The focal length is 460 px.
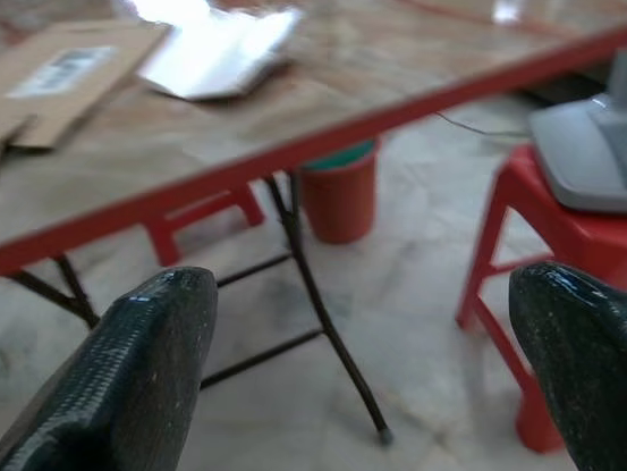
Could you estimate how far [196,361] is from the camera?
0.293ft

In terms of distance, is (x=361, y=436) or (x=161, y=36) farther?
(x=361, y=436)

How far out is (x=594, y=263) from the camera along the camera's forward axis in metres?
0.57

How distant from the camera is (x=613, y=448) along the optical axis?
6.5 centimetres

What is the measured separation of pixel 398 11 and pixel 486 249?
0.55 meters

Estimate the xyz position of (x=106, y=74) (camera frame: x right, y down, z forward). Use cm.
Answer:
(-17.5, -13.6, 39.6)

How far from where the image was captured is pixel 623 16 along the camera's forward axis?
12.65 inches

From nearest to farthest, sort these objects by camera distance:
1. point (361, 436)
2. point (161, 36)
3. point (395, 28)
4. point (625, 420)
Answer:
point (625, 420), point (395, 28), point (161, 36), point (361, 436)

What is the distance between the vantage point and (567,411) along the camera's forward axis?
0.08m

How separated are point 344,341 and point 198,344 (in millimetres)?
954

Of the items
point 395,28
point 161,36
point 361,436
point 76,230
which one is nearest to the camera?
point 76,230

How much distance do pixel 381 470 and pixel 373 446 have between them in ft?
0.14

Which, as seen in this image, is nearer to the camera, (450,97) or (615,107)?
(450,97)

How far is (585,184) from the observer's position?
21.84 inches

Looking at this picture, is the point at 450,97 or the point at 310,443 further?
the point at 310,443

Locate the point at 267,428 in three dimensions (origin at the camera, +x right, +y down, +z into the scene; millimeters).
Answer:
(-91, 381, 895)

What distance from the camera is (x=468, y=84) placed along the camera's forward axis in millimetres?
285

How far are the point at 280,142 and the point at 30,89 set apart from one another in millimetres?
265

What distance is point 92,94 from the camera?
0.37 m

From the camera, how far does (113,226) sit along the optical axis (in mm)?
258

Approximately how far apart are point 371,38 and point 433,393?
72.4 cm

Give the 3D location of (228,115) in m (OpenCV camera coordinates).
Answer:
(-0.056, -0.079, 0.306)

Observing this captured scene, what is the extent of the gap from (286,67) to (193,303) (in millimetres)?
301
